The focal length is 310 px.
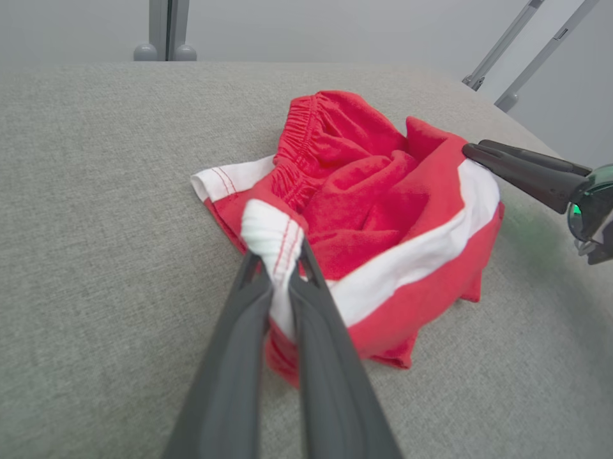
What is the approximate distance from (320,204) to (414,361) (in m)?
0.095

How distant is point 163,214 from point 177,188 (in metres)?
0.021

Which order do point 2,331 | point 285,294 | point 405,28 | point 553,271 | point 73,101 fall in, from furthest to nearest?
point 405,28
point 553,271
point 73,101
point 2,331
point 285,294

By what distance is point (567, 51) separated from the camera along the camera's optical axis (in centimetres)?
101.4

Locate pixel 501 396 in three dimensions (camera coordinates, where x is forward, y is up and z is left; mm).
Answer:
(176, -92, -107)

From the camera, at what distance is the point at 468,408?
16.4 centimetres

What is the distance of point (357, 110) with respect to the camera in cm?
22.3

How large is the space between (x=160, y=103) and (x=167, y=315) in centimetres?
16.7

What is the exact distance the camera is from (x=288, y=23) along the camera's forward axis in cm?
61.1

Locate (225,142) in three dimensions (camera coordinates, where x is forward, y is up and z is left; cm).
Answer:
(21.7, 6.1, 5.7)

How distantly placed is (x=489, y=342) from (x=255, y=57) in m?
0.640

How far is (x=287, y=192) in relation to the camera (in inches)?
6.86

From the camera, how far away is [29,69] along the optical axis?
210 millimetres

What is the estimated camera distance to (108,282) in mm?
134

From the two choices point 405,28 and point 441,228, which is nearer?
point 441,228

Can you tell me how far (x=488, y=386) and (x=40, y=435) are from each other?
8.09 inches

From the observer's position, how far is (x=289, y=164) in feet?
0.605

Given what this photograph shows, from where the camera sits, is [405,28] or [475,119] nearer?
[475,119]

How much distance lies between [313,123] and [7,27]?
1.588 ft

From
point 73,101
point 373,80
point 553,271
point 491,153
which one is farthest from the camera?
point 373,80

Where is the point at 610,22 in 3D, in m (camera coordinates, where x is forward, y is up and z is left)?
(0.923, 0.631, -0.930)

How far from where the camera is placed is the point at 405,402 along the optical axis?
6.02 inches
